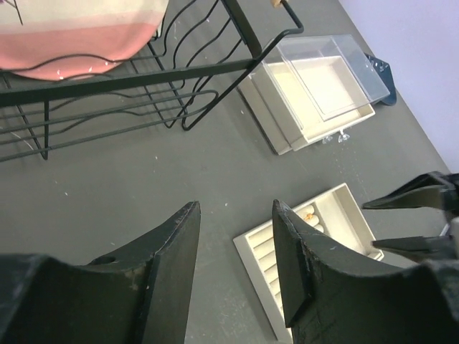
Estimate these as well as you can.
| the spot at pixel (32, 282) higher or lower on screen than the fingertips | lower |
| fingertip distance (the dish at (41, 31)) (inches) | 10.7 |
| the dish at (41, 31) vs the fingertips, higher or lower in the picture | higher |
